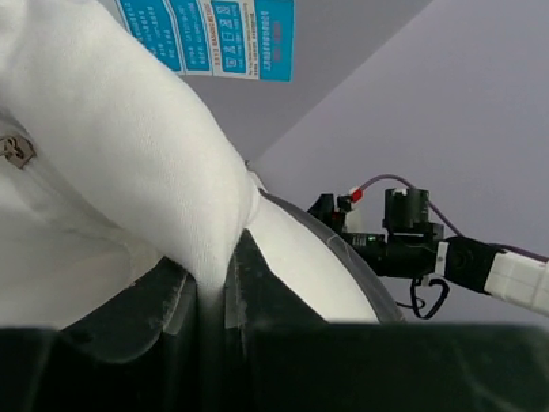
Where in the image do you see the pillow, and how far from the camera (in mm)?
56,155, 145 mm
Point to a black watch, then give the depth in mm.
I can't tell, because I don't see any black watch.
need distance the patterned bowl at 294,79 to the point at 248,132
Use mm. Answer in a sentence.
This photo doesn't show any patterned bowl.
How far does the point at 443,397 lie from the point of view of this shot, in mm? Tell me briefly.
33 mm.
